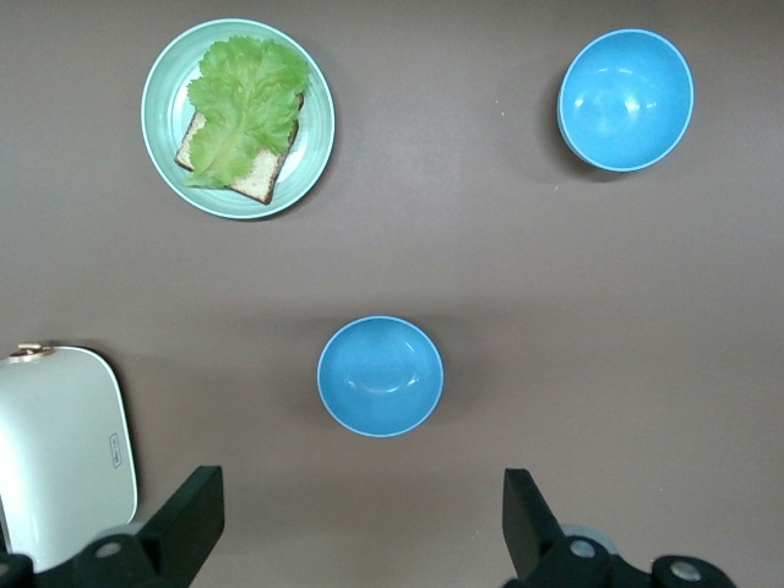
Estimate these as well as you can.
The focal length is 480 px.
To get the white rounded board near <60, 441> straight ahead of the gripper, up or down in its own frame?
down
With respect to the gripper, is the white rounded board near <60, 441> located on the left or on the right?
left
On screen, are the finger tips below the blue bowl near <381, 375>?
yes
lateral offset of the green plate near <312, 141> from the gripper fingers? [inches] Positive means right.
-3
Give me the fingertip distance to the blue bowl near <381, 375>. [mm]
386
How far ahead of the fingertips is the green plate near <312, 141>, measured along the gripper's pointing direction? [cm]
36
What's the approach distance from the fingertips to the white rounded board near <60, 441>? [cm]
27
